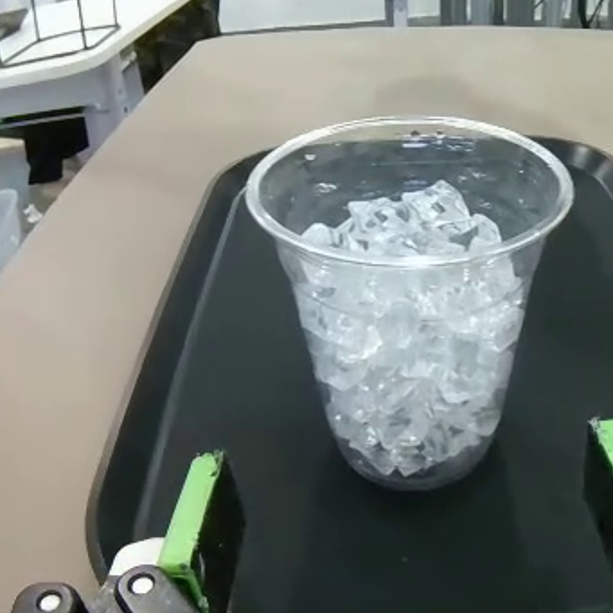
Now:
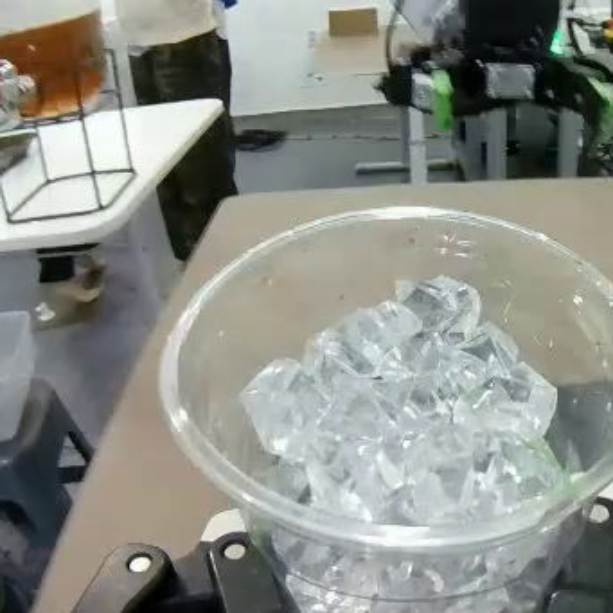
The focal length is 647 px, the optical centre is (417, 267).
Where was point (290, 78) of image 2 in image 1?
out of view
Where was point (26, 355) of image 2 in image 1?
[10, 230]
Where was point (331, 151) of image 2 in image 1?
hidden
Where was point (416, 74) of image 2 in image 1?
out of view
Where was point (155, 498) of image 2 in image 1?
[107, 218]
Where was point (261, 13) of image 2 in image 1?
out of view
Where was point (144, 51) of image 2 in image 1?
out of view
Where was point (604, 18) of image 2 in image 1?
out of view
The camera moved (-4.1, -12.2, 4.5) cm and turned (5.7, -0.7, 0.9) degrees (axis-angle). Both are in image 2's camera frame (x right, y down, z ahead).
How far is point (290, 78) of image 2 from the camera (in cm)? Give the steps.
Match in image 1: out of view, so can't triangulate
Depth ≈ 345.2 cm
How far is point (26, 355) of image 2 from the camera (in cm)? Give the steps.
Match in image 1: (10, 230)
Lens distortion: too large to triangulate
Depth ≈ 108.1 cm
